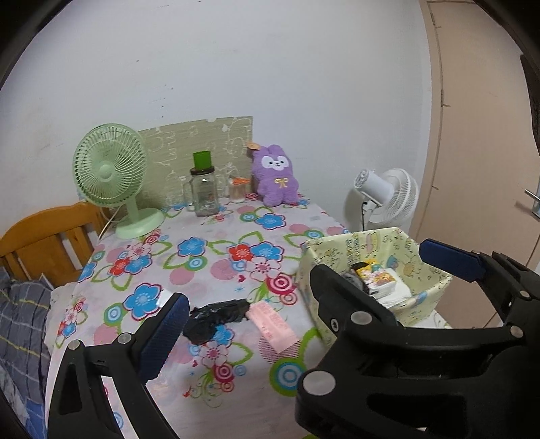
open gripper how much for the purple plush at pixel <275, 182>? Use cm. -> 11.5 centimetres
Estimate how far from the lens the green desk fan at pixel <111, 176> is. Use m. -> 0.359 metres
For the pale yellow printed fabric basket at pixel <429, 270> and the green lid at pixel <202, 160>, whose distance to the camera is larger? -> The green lid
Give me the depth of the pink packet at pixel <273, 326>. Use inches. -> 10.9 inches
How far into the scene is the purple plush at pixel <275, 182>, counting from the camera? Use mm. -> 622 millimetres
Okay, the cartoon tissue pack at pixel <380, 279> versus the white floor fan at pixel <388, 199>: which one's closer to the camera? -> The cartoon tissue pack
